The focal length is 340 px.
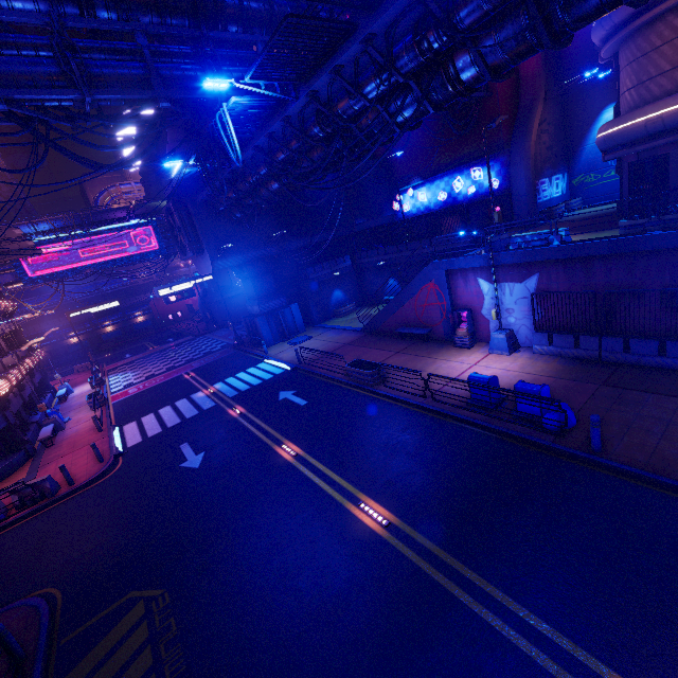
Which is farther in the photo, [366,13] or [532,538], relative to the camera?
[366,13]

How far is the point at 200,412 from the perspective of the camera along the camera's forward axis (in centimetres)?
1980

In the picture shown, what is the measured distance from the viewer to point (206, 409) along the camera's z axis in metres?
20.0

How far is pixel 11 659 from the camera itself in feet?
24.4

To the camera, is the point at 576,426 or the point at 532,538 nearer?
the point at 532,538

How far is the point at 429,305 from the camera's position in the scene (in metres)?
19.8

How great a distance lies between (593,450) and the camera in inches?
365

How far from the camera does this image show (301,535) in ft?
31.0

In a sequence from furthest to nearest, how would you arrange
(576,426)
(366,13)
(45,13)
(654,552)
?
1. (45,13)
2. (576,426)
3. (366,13)
4. (654,552)

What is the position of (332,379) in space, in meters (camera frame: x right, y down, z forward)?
(-0.39, 2.30, 19.14)

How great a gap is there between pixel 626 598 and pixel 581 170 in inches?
1247

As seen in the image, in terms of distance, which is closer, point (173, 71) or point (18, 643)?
point (18, 643)

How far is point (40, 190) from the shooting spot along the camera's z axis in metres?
71.5

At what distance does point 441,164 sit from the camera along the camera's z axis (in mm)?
30438

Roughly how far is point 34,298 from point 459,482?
65.4 metres

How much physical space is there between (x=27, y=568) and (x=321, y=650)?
10953mm

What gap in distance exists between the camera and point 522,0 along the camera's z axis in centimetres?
797

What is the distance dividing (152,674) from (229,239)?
962 inches

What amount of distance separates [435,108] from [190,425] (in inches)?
717

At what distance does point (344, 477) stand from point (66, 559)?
9430mm

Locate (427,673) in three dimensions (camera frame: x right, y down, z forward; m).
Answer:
(1.54, 5.83, 5.92)

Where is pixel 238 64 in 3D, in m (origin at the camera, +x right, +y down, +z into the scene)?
(-4.63, -12.72, 15.68)

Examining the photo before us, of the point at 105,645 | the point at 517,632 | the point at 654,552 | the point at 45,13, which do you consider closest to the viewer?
the point at 517,632
